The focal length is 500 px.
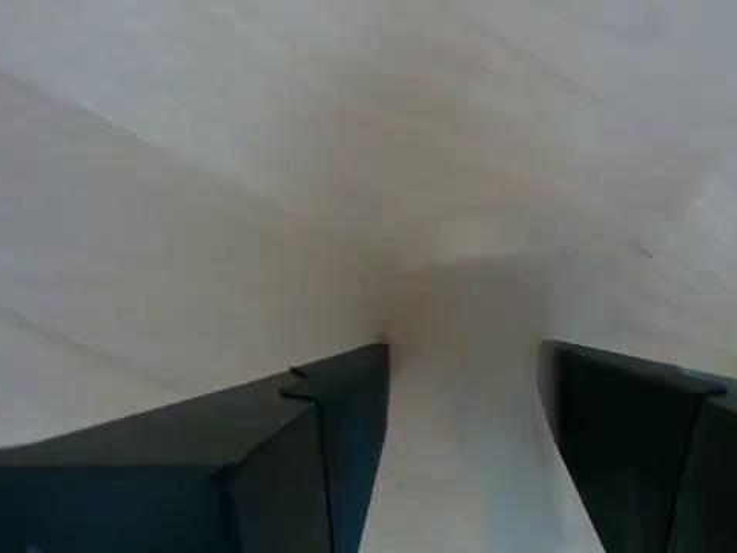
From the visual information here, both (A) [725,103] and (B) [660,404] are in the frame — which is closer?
(B) [660,404]

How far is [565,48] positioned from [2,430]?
0.147 meters

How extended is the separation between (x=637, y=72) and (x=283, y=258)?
7.8 centimetres

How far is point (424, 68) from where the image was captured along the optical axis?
0.091m

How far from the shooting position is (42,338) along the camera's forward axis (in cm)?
11.3

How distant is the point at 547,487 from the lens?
121 mm

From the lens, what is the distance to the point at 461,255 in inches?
4.04

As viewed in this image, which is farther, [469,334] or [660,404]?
[469,334]

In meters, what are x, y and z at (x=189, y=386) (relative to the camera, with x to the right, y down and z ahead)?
(-0.040, 0.025, 0.116)

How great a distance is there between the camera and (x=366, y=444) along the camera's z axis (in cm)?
8.7

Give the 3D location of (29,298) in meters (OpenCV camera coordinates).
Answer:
(-0.071, 0.005, 0.110)

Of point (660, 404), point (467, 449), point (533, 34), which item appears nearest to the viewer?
point (660, 404)

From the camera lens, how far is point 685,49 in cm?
8.8

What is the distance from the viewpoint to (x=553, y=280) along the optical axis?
10.3 centimetres

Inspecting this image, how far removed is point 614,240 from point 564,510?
0.072 meters

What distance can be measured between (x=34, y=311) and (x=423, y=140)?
0.089 meters

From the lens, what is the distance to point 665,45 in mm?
88

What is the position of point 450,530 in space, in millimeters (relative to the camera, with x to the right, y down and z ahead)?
(21, 66, 127)

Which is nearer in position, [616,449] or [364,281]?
[616,449]

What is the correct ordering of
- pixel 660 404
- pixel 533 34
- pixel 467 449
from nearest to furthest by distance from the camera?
pixel 660 404, pixel 533 34, pixel 467 449

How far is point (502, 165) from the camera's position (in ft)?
0.316

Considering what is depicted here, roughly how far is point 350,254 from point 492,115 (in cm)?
3.9

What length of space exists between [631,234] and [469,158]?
38mm
